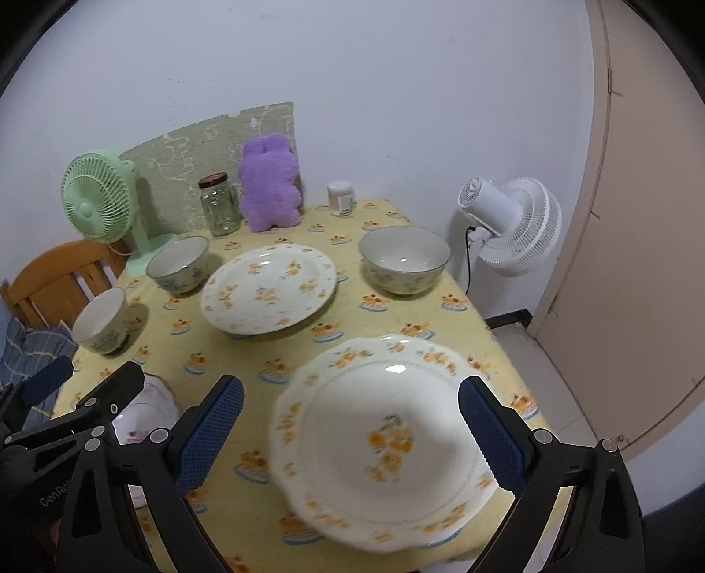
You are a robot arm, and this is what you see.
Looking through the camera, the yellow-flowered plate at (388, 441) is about 23 cm away.
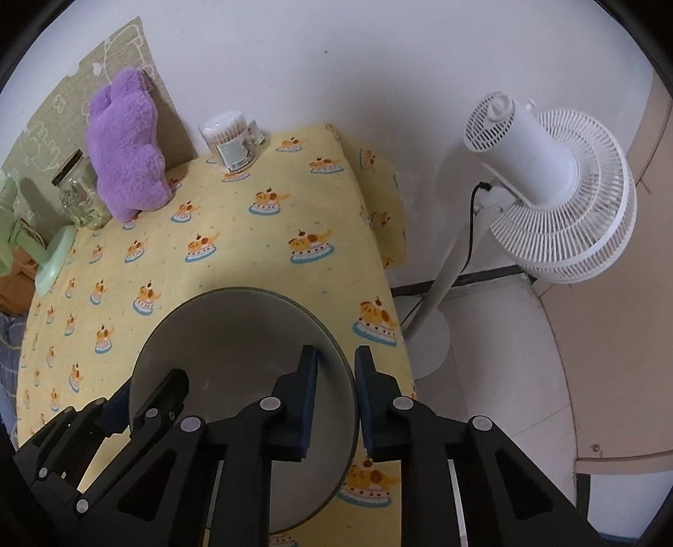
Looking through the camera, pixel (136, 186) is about 24 cm away.
